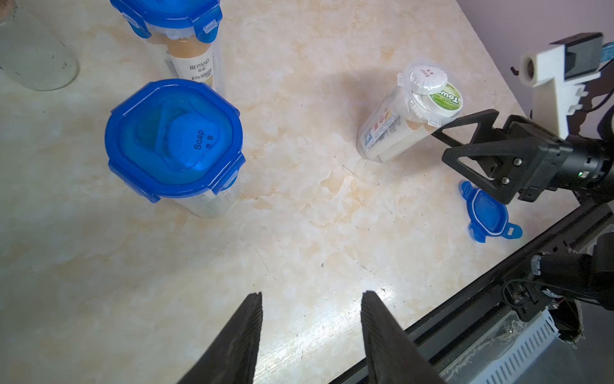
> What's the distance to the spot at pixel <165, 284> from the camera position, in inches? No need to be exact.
roughly 10in
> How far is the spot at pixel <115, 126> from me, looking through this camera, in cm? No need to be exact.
roughly 14cm
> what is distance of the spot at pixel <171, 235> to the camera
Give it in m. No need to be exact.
roughly 0.26m
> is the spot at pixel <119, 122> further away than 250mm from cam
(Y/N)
N
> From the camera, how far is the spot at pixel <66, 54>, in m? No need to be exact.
roughly 0.27m
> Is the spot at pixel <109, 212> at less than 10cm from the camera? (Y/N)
N
